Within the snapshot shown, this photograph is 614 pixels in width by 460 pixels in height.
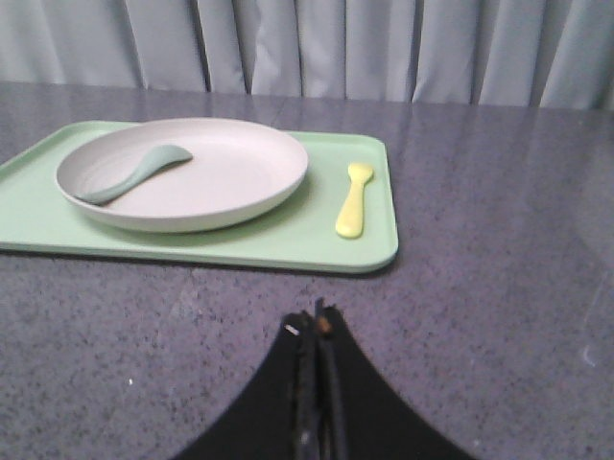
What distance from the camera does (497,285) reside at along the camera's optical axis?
0.34m

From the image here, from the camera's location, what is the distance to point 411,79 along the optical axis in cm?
72.2

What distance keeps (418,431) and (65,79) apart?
0.86 m

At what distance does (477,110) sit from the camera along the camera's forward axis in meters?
0.70

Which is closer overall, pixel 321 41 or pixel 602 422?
pixel 602 422

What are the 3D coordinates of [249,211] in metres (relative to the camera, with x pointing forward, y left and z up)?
(0.372, 0.043, 0.006)

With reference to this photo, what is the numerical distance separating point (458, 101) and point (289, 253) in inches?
19.28

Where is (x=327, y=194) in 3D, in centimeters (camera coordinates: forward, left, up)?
(44.8, -2.2, 2.4)

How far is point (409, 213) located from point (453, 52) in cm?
37.6

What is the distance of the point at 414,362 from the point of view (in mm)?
273

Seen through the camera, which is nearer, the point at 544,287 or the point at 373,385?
the point at 373,385

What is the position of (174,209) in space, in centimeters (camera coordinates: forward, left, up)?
(41.4, 11.4, 0.8)

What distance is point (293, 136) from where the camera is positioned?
56.6cm

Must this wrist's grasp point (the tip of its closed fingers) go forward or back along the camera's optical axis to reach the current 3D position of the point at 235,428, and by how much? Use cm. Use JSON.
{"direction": "back", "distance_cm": 4.8}

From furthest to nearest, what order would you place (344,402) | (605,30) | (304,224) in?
1. (605,30)
2. (304,224)
3. (344,402)

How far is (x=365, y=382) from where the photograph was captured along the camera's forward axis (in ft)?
0.26

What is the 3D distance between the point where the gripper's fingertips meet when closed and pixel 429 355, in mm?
183

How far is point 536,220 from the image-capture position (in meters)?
0.42

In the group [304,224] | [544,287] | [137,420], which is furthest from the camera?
[304,224]

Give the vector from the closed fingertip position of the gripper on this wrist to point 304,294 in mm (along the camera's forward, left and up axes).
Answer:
(206, 3, -20)

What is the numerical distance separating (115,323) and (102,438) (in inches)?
3.22

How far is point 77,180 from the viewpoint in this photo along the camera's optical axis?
433mm

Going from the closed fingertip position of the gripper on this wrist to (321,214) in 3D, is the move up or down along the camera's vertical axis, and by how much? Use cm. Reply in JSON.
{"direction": "up", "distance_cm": 3.6}

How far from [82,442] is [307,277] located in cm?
16.9

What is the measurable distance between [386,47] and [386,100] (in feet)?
0.26

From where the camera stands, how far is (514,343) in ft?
0.94

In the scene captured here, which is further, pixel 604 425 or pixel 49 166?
pixel 49 166
